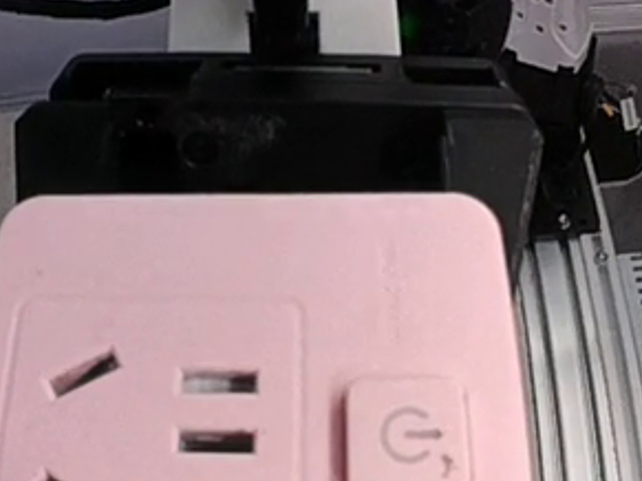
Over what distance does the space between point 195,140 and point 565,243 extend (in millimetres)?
571

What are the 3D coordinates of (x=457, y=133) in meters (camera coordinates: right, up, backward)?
(0.025, 0.019, -0.139)

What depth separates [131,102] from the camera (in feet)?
0.469

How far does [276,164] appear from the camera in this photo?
14.7cm

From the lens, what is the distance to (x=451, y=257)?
0.271ft

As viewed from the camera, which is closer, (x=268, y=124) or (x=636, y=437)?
(x=268, y=124)

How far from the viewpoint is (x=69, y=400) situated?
0.239ft

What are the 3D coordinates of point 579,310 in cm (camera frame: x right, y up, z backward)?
(21.5, -5.9, -62.6)

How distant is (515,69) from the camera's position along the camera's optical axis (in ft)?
1.923

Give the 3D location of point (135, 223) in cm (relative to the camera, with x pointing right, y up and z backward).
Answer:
(-2.0, 0.2, -8.2)

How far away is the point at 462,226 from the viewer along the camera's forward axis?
0.276 feet

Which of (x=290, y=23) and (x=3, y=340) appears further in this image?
(x=290, y=23)

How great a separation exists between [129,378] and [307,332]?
0.060ft

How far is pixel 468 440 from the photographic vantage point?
72 mm

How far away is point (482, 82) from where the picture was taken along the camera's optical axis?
6.31 inches

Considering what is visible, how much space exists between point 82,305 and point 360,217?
0.101 ft

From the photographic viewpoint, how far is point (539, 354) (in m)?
0.612

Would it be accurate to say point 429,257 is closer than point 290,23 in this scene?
Yes

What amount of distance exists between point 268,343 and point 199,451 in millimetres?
13

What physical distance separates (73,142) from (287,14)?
50 millimetres

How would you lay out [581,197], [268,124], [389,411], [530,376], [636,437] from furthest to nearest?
[581,197], [530,376], [636,437], [268,124], [389,411]

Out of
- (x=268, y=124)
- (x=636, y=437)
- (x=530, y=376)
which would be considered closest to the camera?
(x=268, y=124)
